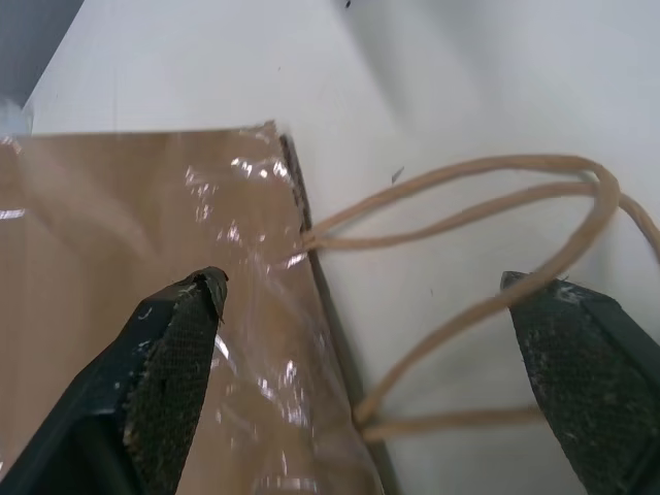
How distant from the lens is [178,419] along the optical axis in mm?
70

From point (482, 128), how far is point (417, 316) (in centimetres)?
5.8

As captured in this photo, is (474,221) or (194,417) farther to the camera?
(474,221)

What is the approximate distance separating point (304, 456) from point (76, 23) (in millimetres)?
576

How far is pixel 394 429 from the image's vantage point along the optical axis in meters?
0.115

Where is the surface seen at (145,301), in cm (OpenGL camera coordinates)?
(-3.6, -1.0, -8.0)

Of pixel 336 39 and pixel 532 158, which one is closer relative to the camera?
pixel 532 158

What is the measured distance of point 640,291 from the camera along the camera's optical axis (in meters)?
0.090

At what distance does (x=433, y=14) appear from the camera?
14.0 centimetres

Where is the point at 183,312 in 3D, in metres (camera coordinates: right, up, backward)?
(-0.028, -0.012, -0.078)

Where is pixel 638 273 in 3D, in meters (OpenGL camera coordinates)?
(0.069, -0.005, -0.090)

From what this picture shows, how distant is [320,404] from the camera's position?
0.125 meters

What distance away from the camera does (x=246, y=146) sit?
0.175m

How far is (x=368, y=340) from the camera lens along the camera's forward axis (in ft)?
0.424

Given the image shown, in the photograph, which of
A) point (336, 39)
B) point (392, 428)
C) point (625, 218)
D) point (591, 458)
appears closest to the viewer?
point (591, 458)

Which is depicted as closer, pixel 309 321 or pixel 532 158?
pixel 532 158

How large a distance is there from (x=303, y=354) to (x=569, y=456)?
79 mm

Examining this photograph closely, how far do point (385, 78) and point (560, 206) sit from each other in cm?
7.8

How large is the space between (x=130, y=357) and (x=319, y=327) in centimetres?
7.7

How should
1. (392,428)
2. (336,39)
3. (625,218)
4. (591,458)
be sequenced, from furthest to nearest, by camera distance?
(336,39) > (392,428) > (625,218) > (591,458)

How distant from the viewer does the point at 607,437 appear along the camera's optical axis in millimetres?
65

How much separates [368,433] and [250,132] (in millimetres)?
128

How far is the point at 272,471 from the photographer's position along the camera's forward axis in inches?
4.81
